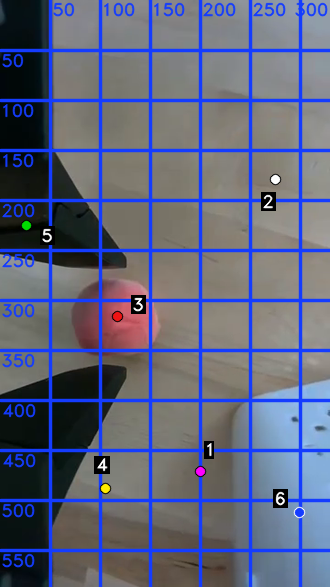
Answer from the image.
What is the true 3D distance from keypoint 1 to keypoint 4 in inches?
1.8 inches
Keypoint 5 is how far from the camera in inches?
2.3 inches
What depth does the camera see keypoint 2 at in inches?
4.5 inches
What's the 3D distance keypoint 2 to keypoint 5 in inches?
3.7 inches
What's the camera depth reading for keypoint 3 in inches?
4.2 inches
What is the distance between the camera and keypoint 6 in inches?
2.3 inches
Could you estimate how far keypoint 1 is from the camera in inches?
5.2 inches
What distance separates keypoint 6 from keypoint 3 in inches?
2.9 inches
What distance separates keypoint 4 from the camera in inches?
5.5 inches
